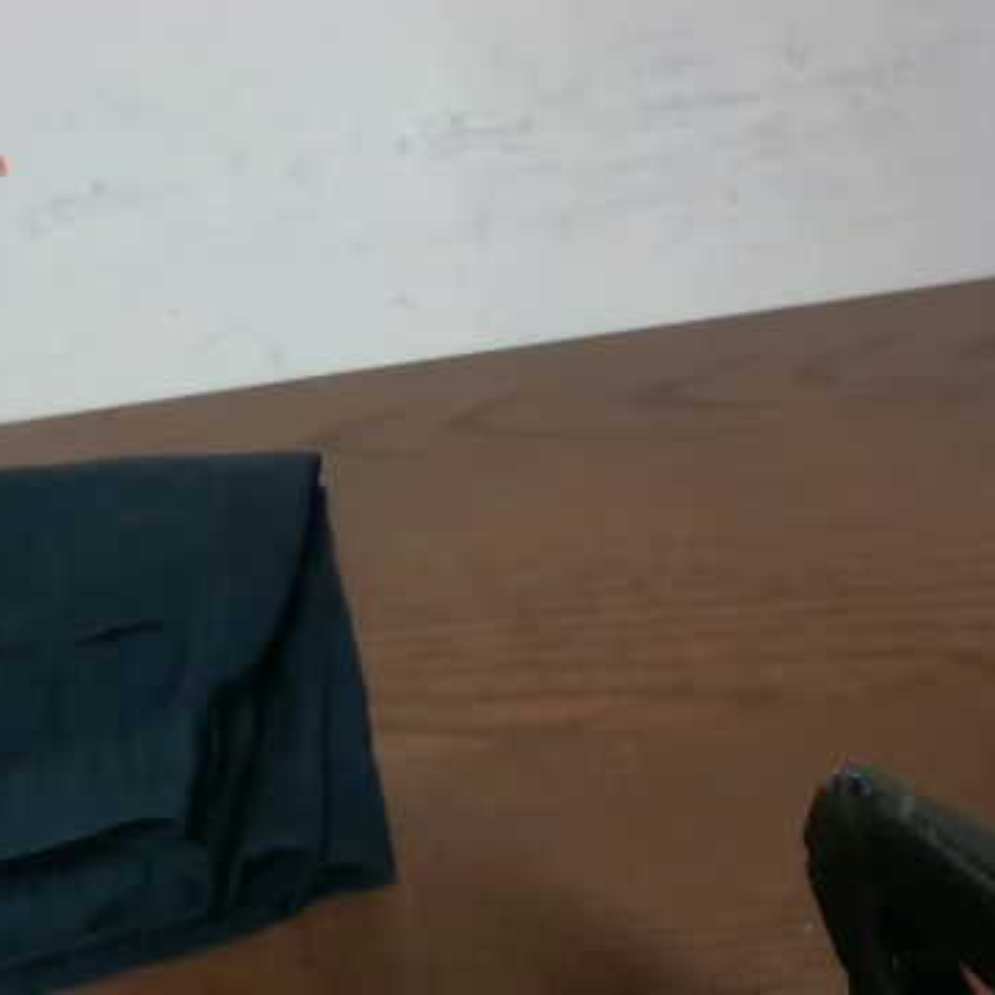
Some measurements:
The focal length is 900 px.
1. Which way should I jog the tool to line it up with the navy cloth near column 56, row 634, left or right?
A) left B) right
A
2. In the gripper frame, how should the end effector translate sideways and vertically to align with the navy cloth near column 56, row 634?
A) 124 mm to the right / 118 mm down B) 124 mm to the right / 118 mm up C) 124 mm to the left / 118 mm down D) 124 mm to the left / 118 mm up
C
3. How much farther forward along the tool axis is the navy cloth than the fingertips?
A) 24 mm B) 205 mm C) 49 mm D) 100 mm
B
